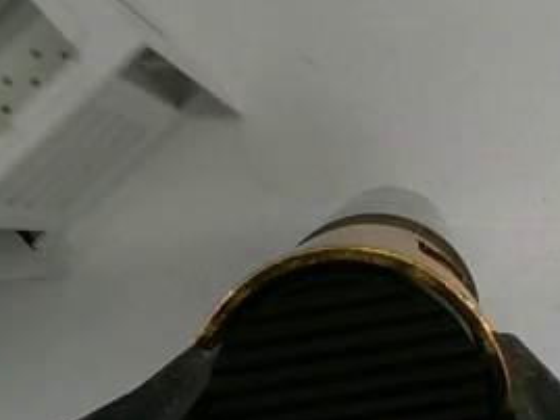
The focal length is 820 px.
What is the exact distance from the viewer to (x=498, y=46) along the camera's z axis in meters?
0.370

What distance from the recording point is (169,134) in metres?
0.367

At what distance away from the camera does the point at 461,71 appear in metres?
0.372

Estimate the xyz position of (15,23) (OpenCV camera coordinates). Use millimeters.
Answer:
(-107, -76, 359)

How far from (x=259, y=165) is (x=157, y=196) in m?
0.050

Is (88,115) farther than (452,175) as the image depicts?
No

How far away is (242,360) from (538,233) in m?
0.270

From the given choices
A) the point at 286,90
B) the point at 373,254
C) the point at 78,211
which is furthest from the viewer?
the point at 286,90

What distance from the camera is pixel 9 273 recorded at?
1.111 ft

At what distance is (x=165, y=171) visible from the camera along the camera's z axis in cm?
39.4

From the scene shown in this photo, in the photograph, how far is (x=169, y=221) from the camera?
1.289 ft

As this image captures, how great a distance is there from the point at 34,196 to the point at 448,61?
7.44 inches

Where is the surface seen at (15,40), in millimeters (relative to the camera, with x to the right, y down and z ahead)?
(-110, -71, 369)

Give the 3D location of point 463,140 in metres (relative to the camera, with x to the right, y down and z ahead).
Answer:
(0.084, -0.032, 0.370)

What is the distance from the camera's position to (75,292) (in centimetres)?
39.9

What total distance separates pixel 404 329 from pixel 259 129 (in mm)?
279

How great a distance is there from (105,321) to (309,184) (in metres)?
0.115

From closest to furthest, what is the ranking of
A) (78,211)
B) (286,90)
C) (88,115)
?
1. (88,115)
2. (78,211)
3. (286,90)

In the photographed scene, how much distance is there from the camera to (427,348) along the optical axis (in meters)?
0.115

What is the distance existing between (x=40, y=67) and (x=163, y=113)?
6.9 cm

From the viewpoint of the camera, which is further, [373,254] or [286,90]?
[286,90]

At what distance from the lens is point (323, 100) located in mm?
383

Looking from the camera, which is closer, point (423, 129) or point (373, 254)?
point (373, 254)
